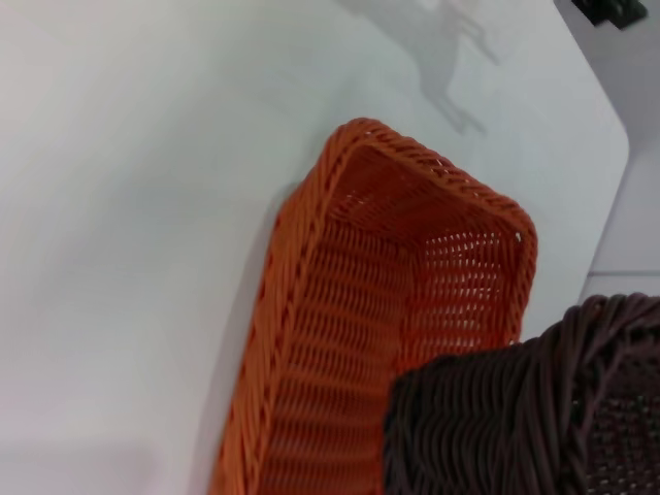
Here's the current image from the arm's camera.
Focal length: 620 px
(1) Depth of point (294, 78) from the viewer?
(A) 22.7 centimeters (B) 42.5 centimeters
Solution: B
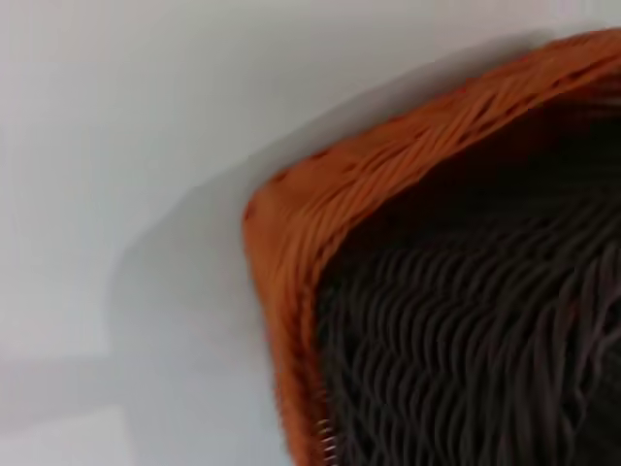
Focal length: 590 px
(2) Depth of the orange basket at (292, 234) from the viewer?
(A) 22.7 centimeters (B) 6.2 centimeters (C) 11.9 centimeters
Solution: A
